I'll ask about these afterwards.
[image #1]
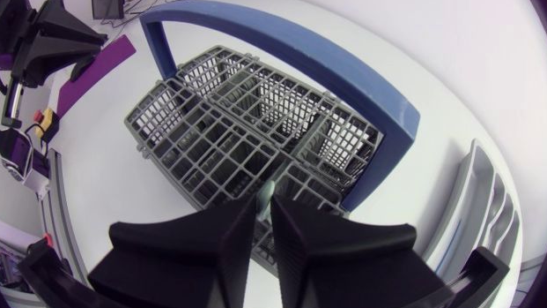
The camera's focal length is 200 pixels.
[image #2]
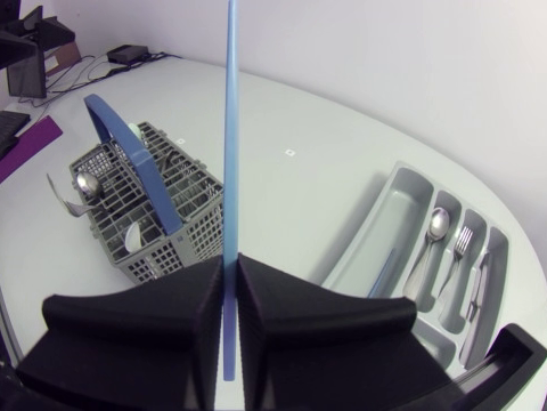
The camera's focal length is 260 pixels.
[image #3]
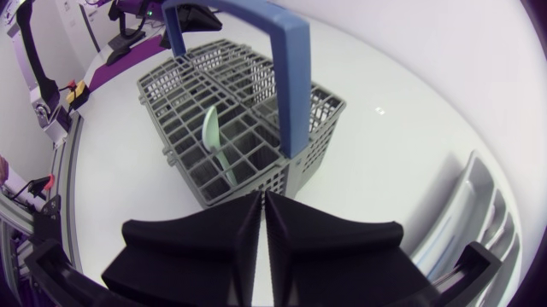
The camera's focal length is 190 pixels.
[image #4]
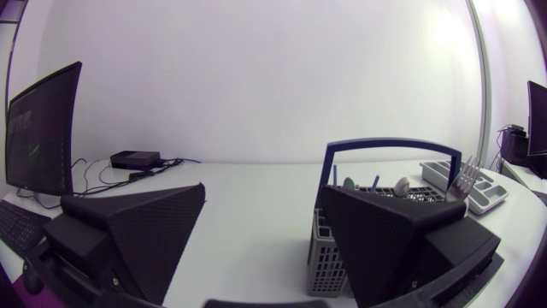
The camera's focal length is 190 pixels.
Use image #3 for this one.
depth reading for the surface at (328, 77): 39 cm.
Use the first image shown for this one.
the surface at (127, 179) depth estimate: 26 cm.
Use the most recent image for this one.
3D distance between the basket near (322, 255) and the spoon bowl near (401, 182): 19 cm.
